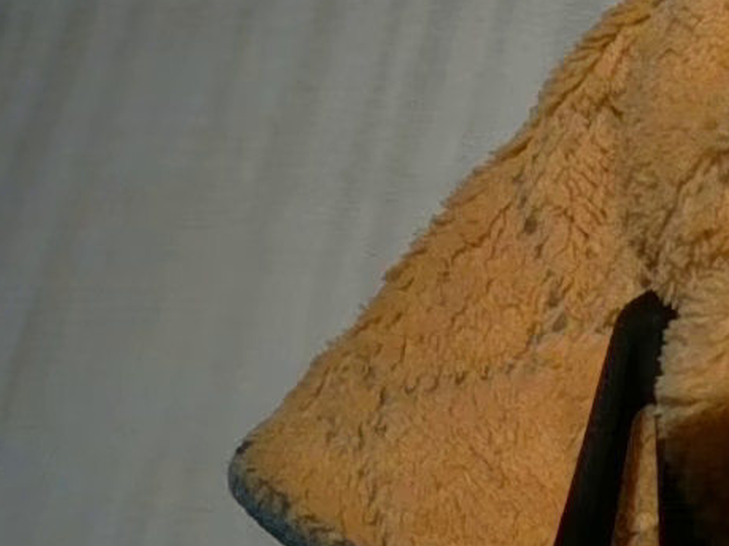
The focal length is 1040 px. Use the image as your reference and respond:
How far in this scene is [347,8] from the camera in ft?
0.586

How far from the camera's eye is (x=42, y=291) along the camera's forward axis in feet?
0.626

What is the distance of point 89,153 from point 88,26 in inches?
0.99

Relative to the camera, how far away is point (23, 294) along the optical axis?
193 millimetres

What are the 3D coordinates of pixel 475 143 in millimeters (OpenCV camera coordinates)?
(17, -20, 160)

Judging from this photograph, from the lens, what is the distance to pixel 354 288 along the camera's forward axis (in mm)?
162

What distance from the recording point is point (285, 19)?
7.24 inches

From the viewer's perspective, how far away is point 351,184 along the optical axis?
0.552ft

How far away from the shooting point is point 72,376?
183 millimetres

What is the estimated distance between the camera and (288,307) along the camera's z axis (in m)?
0.167

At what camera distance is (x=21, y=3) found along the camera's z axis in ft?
0.700

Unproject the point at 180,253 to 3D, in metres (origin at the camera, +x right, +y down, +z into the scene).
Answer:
(-0.028, -0.003, 0.180)

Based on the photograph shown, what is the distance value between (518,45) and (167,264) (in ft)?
0.220

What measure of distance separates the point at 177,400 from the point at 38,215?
4.6cm

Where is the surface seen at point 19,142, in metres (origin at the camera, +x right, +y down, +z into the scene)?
(-0.058, -0.022, 0.203)
